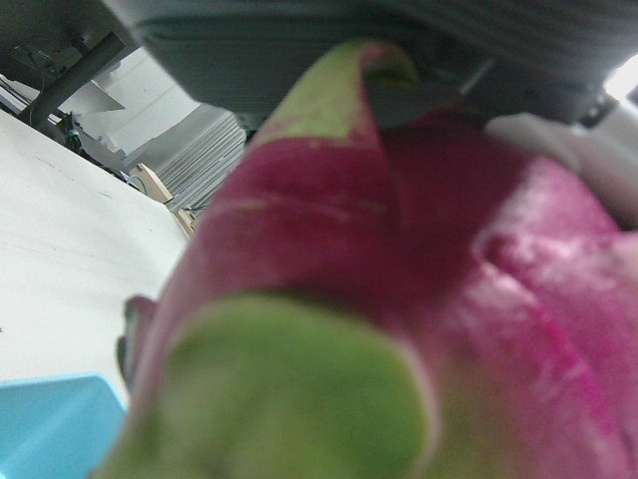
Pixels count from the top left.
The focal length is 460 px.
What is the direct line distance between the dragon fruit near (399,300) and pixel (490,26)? 1.6 inches
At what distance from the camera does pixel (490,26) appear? 2.6 inches
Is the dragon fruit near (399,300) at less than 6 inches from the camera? Yes
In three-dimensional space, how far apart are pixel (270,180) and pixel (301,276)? 0.7 inches
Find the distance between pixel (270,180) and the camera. 3.1 inches
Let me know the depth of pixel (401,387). 2.5 inches
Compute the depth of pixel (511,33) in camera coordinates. 2.6 inches
